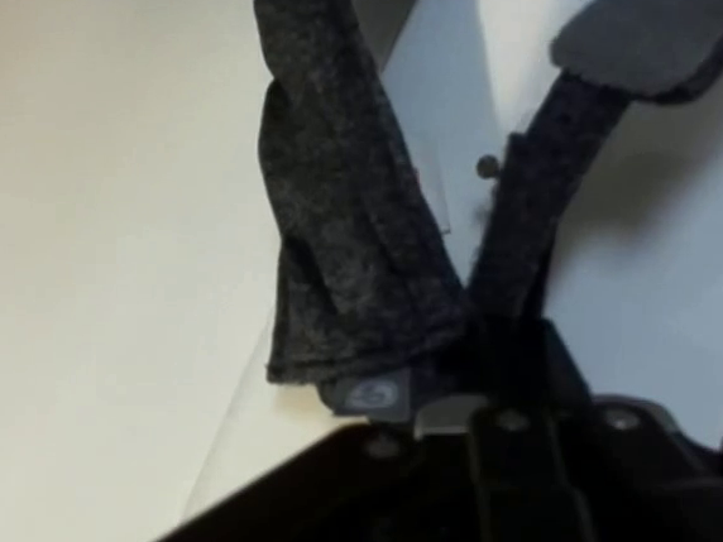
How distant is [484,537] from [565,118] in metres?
0.097

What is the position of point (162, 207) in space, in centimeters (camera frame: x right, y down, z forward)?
(-5.9, -1.9, 27.2)

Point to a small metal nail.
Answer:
(487, 166)

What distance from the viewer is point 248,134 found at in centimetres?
27.7

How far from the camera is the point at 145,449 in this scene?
23.0cm

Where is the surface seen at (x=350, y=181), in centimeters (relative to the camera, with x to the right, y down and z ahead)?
(-0.2, -1.8, 18.7)

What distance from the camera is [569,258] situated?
232 millimetres

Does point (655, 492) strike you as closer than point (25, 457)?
Yes

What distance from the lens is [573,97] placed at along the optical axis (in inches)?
6.72

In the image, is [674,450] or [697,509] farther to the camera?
[674,450]

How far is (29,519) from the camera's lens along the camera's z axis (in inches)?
8.96

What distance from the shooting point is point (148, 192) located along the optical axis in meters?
0.276

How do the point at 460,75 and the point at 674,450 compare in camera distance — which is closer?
the point at 674,450

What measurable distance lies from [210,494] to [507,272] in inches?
3.71

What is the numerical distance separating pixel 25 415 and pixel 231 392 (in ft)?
0.193

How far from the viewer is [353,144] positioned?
18.7cm

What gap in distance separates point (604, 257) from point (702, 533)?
14.0 centimetres

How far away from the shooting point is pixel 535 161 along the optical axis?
172 millimetres
